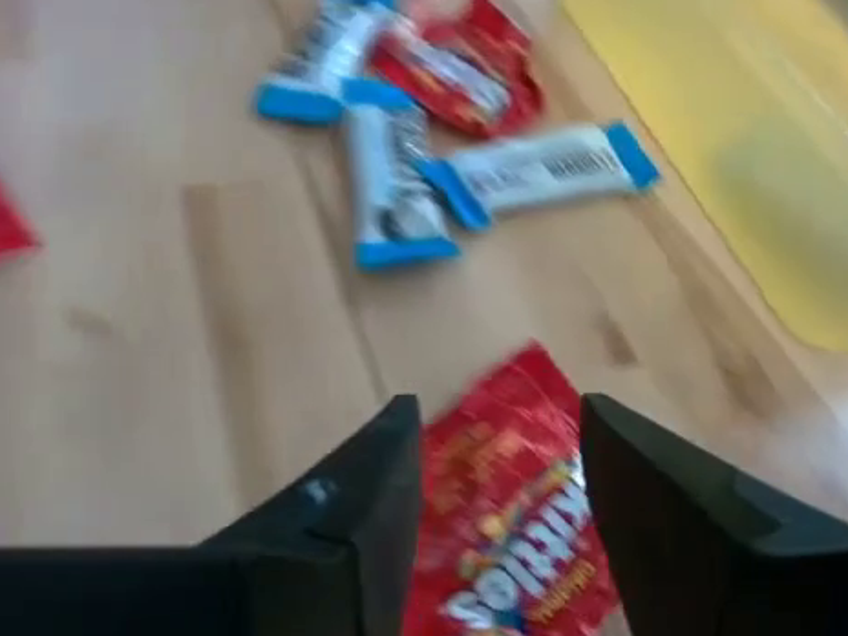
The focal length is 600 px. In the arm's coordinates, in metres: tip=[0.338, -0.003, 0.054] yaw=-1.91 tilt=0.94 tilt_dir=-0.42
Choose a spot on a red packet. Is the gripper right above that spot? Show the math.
Red packet: pixel (512, 591)
Where the gripper would land: (472, 513)
Gap right in the image: about 0.010 m
Gap up in the image: about -0.019 m
Image right, in the arm's axes = (cos(yaw), sin(yaw)) = (cos(-1.91), sin(-1.91)) = (-0.333, -0.943)
Image up, in the arm's axes = (-sin(yaw), cos(yaw)) = (0.943, -0.333)
Move = gap right * image right + gap up * image up = 0.010 * (-0.333, -0.943) + (-0.019) * (0.943, -0.333) = (-0.021, -0.003) m
Goal = tip + move = (0.338, -0.003) + (-0.021, -0.003) = (0.317, -0.006) m
Length of the move = sqrt((-0.021)^2 + (-0.003)^2) = 0.021 m
Lined up (within 0.02 m)? 0.021 >= 0.02, so no
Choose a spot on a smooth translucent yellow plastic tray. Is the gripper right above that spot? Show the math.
Smooth translucent yellow plastic tray: pixel (773, 106)
Where the gripper would land: (472, 513)
Gap right in the image: about 0.152 m
Gap up in the image: about 0.203 m
Image right, in the arm's axes = (cos(yaw), sin(yaw)) = (cos(-1.91), sin(-1.91)) = (-0.333, -0.943)
Image up, in the arm's axes = (-sin(yaw), cos(yaw)) = (0.943, -0.333)
Move = gap right * image right + gap up * image up = 0.152 * (-0.333, -0.943) + 0.203 * (0.943, -0.333) = (0.141, -0.211) m
Goal = tip + move = (0.338, -0.003) + (0.141, -0.211) = (0.479, -0.214) m
Length of the move = sqrt(0.141^2 + (-0.211)^2) = 0.254 m
Lined up (within 0.02 m)? 0.254 >= 0.02, so no
